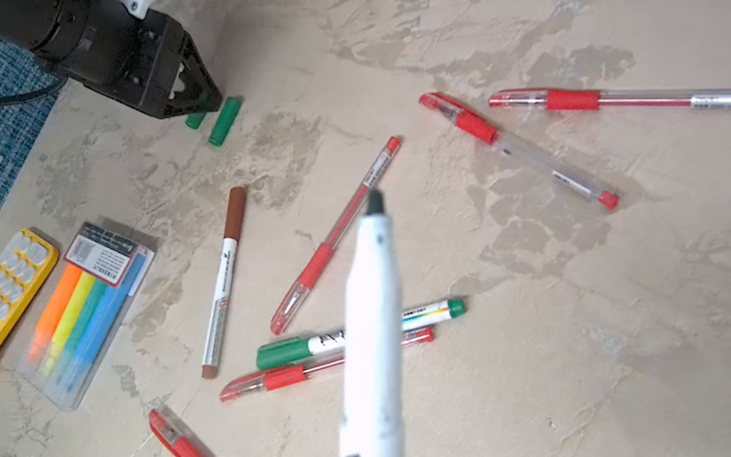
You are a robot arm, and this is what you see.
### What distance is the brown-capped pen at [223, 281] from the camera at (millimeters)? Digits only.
391

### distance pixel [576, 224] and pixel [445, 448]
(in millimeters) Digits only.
137

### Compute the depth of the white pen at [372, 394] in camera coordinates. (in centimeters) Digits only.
7.2

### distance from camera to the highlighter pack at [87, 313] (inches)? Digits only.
17.1

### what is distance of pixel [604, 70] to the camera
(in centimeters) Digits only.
33.2

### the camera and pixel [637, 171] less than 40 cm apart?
yes

